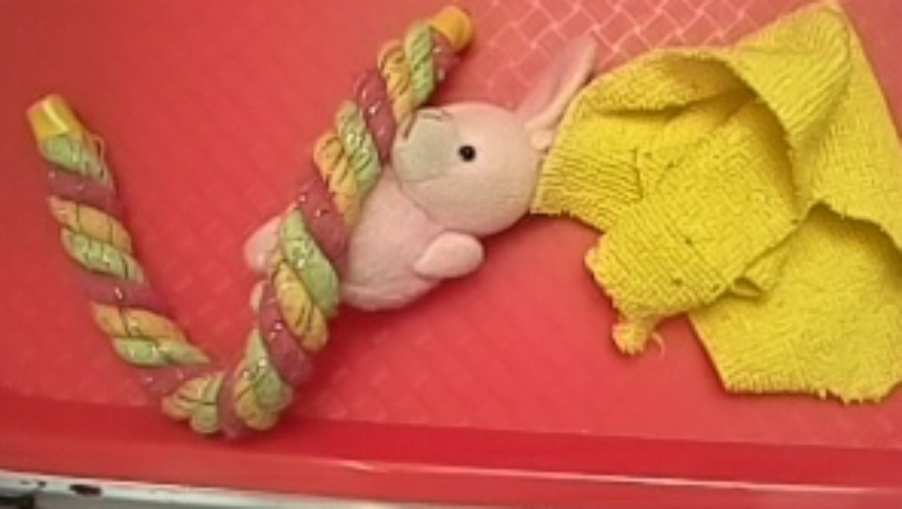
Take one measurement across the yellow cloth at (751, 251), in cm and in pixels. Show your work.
Physical size ≈ 10.1 cm
Opposite edges: (668, 49), (808, 390)
Size in pixels = √((808 − 668)² + (390 − 49)²) = 369 px
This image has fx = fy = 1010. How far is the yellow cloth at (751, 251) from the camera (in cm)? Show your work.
Depth = focal length × physical size / size in pixels = 1010 × 10.1 / 369 = 27.6 cm
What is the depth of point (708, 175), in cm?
27.2
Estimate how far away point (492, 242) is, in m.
0.286
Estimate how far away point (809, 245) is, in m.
0.275
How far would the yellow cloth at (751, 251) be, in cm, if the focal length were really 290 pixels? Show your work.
Depth = focal length × physical size / size in pixels = 290 × 10.1 / 369 = 7.9 cm
